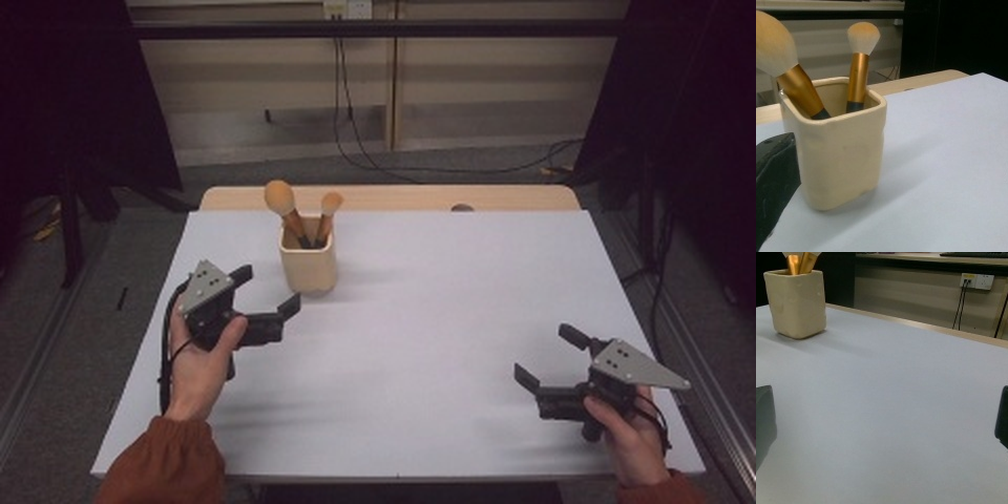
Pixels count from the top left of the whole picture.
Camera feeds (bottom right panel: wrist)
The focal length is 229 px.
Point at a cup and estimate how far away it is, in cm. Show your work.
Pixel: (796, 302)
Edges: (793, 275), (798, 339)
Span in pixels = sqrt((798 - 793)**2 + (339 - 275)**2) = 64 px
Actual span ~ 10.5 cm
Depth = focal length * actual span / span in pixels = 229 * 10.5 / 64 = 37.6 cm
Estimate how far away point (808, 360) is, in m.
0.343
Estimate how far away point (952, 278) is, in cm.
135.3
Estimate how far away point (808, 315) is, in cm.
40.1
